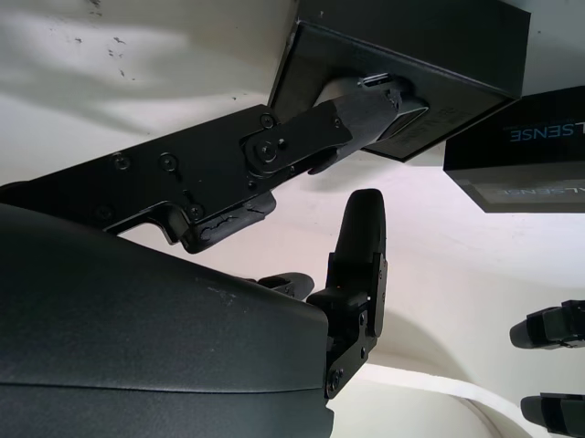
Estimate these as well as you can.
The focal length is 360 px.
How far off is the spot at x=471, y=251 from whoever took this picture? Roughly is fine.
62cm

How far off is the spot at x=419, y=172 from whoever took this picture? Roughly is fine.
32cm

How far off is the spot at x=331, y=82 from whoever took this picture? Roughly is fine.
14cm

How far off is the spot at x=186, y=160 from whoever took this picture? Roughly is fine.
8cm

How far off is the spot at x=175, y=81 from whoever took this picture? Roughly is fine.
25cm

